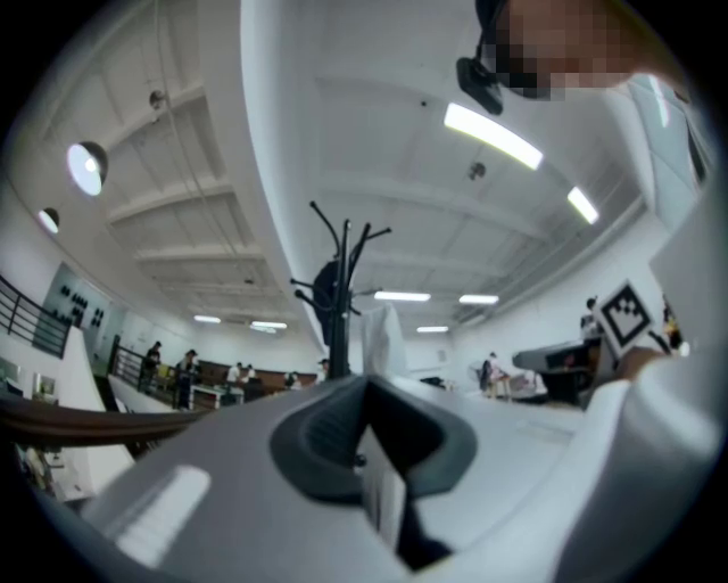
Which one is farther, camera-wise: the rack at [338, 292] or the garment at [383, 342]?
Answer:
the rack
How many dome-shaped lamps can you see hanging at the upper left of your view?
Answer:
I can see two dome-shaped lamps there.
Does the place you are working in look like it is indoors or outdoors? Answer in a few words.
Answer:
Indoors, in a large room
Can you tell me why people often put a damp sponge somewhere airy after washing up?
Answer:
It lets the sponge dry out, which slows the growth of germs and bad smells.
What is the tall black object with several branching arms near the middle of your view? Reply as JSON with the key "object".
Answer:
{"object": "coat rack"}
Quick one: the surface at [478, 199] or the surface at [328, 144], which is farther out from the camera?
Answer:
the surface at [478, 199]
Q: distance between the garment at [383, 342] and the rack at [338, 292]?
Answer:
about 0.19 m
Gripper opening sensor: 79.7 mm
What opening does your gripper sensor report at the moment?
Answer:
79.7 mm
